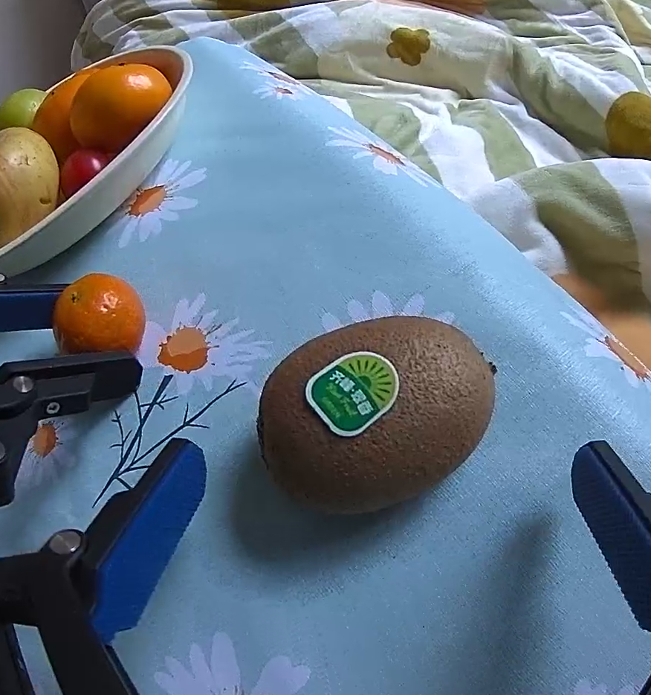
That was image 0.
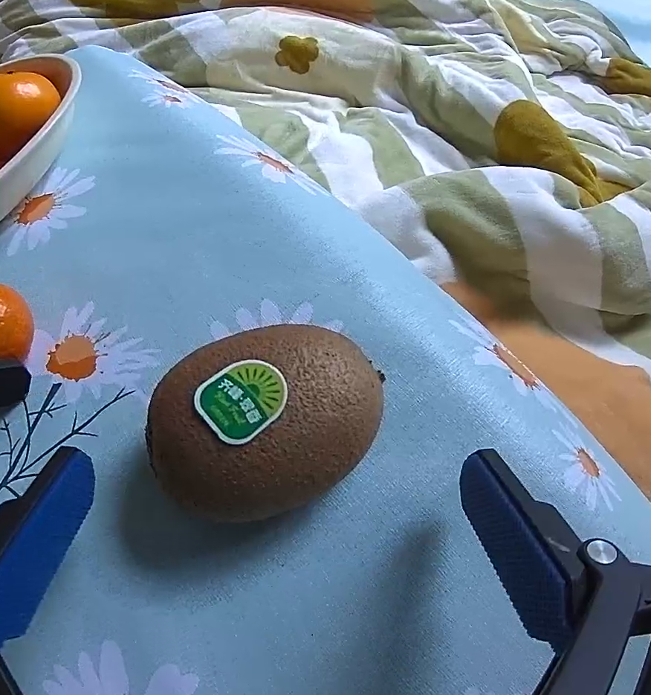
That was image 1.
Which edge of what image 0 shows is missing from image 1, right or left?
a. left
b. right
a
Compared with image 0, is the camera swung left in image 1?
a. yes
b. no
b
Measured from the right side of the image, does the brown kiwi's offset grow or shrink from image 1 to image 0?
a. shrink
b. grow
a
